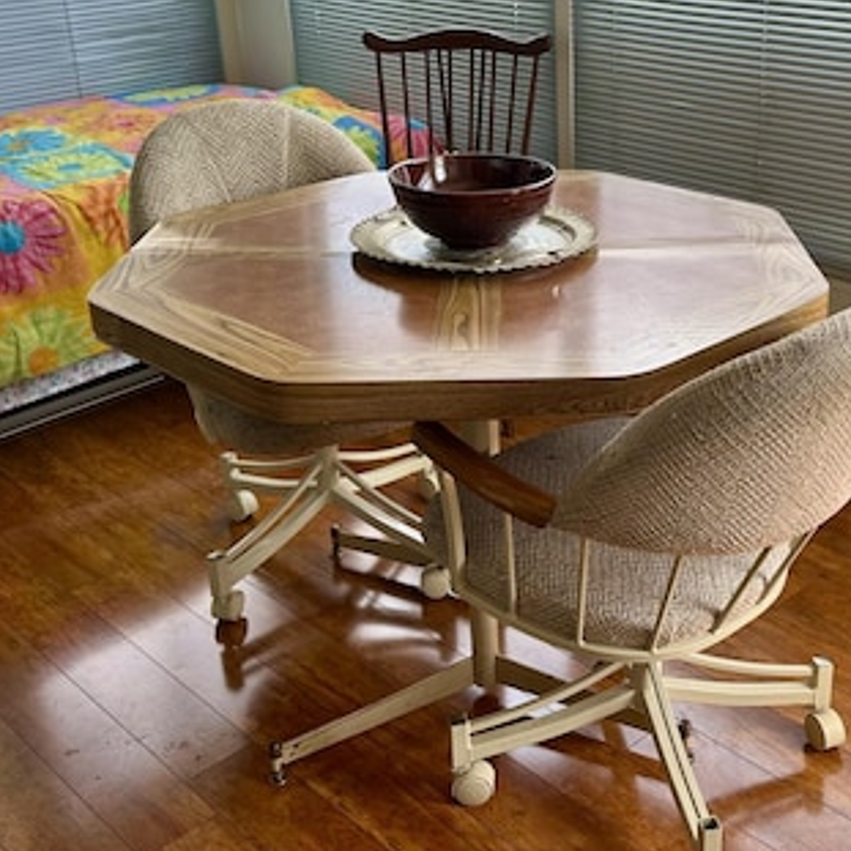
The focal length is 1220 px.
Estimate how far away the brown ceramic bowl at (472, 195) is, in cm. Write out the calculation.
Edge pixels: (388, 180), (556, 180)
True size ≈ 25.2 cm
Size in the image = 556 - 388 = 168 px
Depth = focal length · true size / size in the image = 1220 · 25.2 / 168 = 183.0 cm
